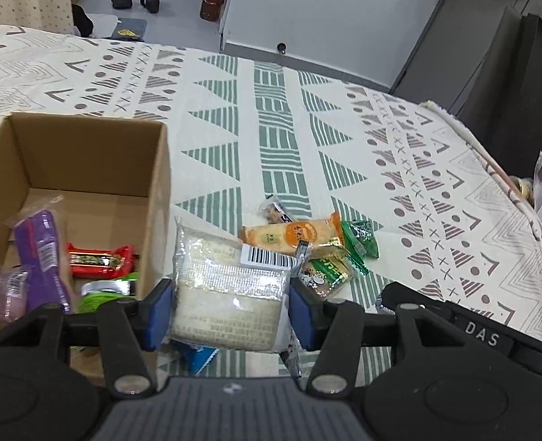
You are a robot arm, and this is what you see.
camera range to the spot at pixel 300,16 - 1.341 metres.
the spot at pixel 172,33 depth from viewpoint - 1.454 metres.
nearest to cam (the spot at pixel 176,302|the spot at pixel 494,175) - The spot at pixel 176,302.
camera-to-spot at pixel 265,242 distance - 0.311 metres.
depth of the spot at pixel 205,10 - 1.586 metres.
